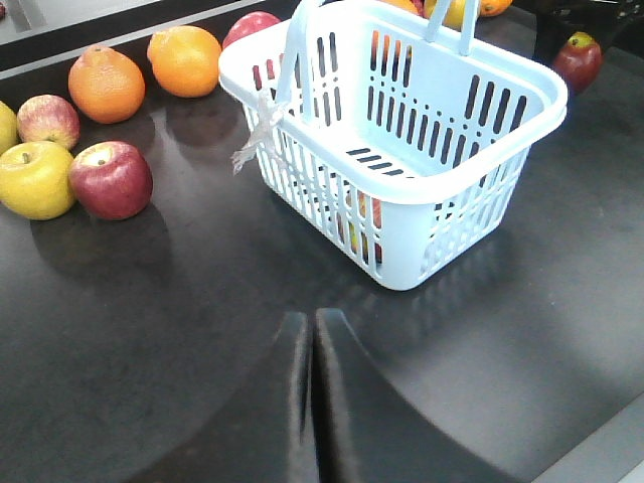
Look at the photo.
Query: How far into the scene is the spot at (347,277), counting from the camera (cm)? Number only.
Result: 46.2
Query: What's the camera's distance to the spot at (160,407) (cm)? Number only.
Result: 38.9
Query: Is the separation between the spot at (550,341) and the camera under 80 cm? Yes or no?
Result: Yes.
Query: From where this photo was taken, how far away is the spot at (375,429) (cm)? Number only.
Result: 6.9
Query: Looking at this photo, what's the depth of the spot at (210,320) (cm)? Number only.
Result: 44.2
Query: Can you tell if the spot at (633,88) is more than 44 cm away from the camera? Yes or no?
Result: Yes.
